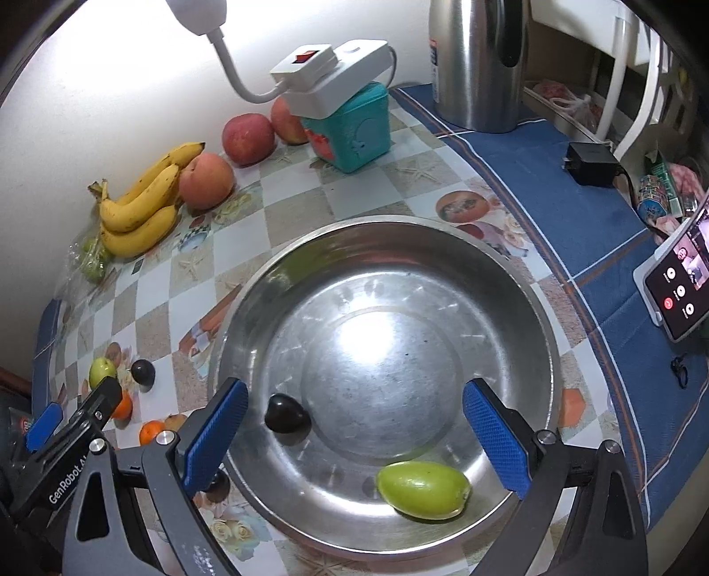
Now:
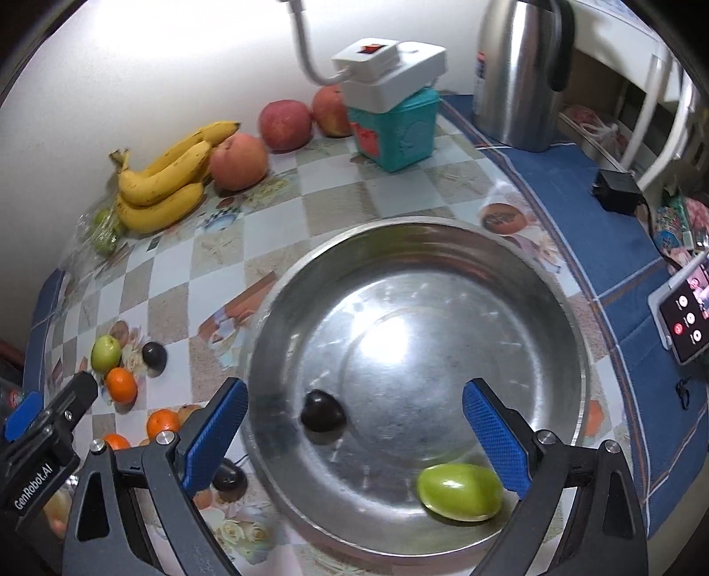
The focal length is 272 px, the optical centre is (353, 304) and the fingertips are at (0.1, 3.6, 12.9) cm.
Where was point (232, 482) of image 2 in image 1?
[214, 484]
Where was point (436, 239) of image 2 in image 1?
[387, 237]
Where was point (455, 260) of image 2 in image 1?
[409, 256]
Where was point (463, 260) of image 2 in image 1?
[417, 255]
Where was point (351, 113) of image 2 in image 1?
[302, 120]
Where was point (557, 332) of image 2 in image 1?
[521, 320]
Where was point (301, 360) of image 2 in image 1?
[265, 366]
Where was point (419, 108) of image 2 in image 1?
[366, 106]
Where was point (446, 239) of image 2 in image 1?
[397, 236]
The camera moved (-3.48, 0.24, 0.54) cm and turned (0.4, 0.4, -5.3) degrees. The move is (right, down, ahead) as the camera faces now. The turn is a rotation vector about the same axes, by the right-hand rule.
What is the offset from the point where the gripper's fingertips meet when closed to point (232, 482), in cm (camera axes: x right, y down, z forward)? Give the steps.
Match in image 1: (214, 484)
Lens distortion: too large to triangulate
Depth by eye ~ 14.9 cm
Right of the camera ~ -8.5 cm
Down from the camera ~ 12.6 cm
From the fingertips = (right, down, depth) - fingertips = (-8.5, 12.6, 14.9) - (0.1, 3.6, 12.9) = (-8.6, 9.0, 2.0) cm
Would closing now pinch that exact spot? no
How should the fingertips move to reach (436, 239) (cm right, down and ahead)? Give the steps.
Match in image 1: (387, 237)
Lens distortion: too large to triangulate
Depth by eye ~ 19.8 cm
Right of the camera ~ 6.4 cm
Down from the camera ~ -5.0 cm
From the fingertips = (right, down, depth) - fingertips = (6.4, -5.0, 19.8) - (0.1, 3.6, 12.9) = (6.3, -8.6, 6.9) cm
Would closing now pinch that exact spot? no
